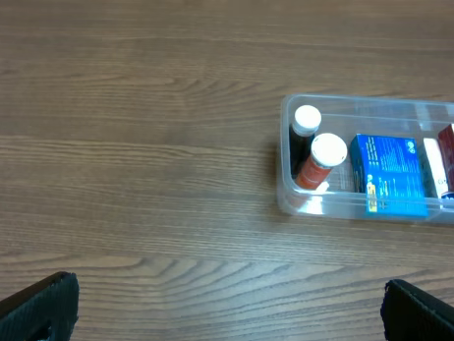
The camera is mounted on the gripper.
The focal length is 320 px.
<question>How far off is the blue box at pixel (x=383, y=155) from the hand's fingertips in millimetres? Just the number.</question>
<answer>394</answer>
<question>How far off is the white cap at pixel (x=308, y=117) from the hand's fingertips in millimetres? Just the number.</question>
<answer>285</answer>
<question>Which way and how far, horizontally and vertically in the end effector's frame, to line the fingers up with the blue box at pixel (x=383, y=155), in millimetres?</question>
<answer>205 to the right, 88 down</answer>
